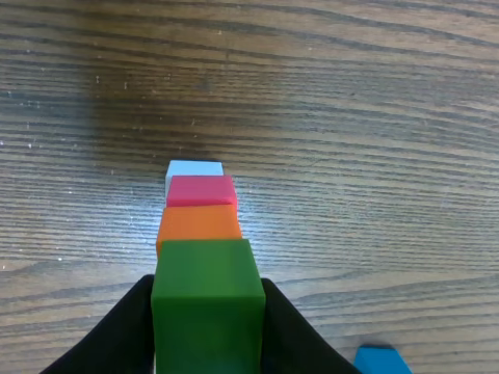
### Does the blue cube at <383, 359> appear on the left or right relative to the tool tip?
Right.

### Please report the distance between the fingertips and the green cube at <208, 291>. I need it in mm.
Roughly 25mm.

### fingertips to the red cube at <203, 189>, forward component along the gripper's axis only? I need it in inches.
Roughly 1.4in.

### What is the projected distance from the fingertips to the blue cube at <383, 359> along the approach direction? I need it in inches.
Roughly 2.4in.

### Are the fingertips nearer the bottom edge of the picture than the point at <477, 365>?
No.

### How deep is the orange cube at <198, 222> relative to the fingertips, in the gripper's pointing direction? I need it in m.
Roughly 0.015m.

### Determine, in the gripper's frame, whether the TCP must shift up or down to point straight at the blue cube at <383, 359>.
Down.

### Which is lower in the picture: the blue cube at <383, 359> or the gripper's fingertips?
The blue cube at <383, 359>.

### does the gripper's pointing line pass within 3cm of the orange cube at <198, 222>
Yes.

